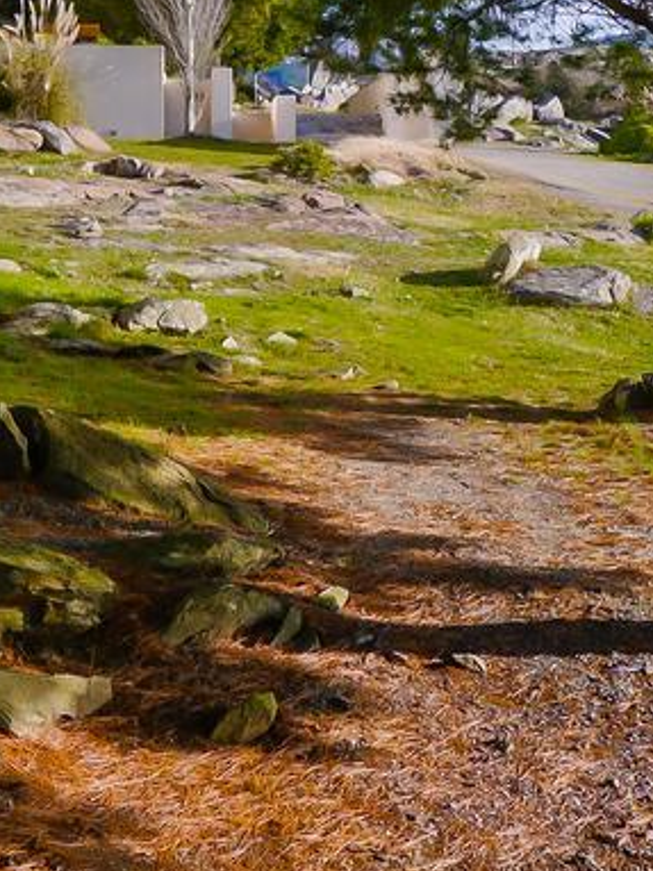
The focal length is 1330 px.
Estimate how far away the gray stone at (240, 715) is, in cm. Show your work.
Opposite edges: (210, 740), (279, 704)
Physical size: about 19.8 cm
Apparent size = sqrt((279 - 210)^2 + (740 - 704)^2) = 78 px
Depth = focal length * physical size / apparent size = 1330 * 19.8 / 78 = 337.6 cm
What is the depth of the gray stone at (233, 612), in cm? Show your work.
Opposite edges: (162, 633), (288, 598)
Physical size: about 38.9 cm
Apparent size = sqrt((288 - 162)^2 + (633 - 598)^2) = 131 px
Depth = focal length * physical size / apparent size = 1330 * 38.9 / 131 = 394.9 cm
